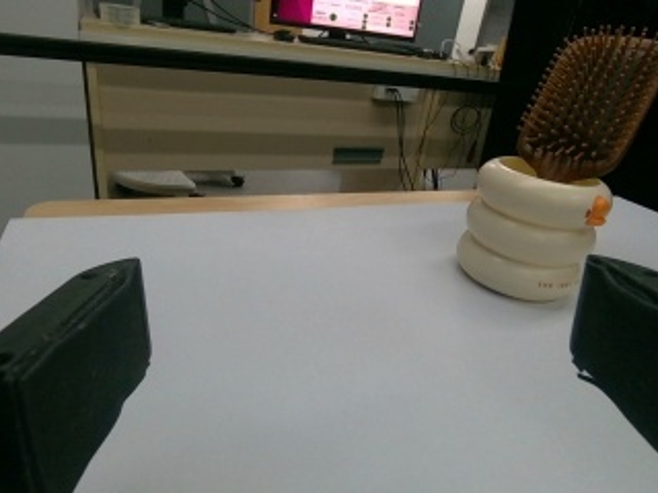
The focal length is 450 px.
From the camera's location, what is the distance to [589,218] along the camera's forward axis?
1.071 ft

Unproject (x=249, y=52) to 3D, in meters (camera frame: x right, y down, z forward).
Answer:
(-0.236, -0.577, 1.310)

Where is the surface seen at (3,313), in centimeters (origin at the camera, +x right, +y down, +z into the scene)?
(-19.7, 4.0, 26.0)

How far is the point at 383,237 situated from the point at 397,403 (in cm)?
22.3

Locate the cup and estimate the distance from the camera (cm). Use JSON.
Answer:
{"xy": [531, 233], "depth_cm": 34.1}

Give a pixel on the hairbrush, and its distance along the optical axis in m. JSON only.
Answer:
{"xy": [593, 97], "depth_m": 0.356}

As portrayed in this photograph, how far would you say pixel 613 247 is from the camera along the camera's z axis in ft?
1.67

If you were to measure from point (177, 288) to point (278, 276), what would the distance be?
0.08 meters

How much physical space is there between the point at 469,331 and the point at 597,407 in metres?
0.09

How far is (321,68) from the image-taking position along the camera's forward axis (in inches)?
45.69

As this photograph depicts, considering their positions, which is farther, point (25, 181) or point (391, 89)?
point (391, 89)

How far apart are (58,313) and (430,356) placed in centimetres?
25.1

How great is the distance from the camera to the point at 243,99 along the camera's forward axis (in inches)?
55.82

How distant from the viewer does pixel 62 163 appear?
1.23 m

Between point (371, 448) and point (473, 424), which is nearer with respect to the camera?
point (371, 448)

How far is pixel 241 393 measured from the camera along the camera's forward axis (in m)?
0.23

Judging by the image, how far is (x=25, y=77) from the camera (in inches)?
43.42

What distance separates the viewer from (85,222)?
0.38 m

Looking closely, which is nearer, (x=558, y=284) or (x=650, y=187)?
(x=558, y=284)
